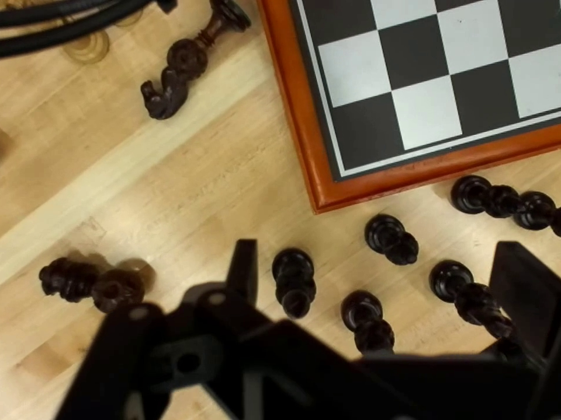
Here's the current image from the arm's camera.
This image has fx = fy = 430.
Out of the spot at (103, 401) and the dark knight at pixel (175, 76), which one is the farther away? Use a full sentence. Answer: Seen from the camera, of the spot at (103, 401) and the dark knight at pixel (175, 76) the further one is the dark knight at pixel (175, 76).
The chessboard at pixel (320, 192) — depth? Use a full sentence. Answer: In this image, the depth of the chessboard at pixel (320, 192) is roughly 295 mm.
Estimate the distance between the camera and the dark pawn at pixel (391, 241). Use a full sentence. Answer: Seen from the camera, the dark pawn at pixel (391, 241) lies at a depth of 265 mm.
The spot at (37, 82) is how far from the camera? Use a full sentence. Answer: From where the picture was taken, the spot at (37, 82) is about 299 mm away.
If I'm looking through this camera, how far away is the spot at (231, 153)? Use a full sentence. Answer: The z-distance from the camera to the spot at (231, 153) is 306 mm.
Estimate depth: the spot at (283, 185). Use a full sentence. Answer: The camera depth at the spot at (283, 185) is 309 mm.
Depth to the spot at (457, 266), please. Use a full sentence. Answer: In this image, the depth of the spot at (457, 266) is roughly 306 mm.
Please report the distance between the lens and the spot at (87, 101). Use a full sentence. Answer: The z-distance from the camera to the spot at (87, 101) is 301 mm.
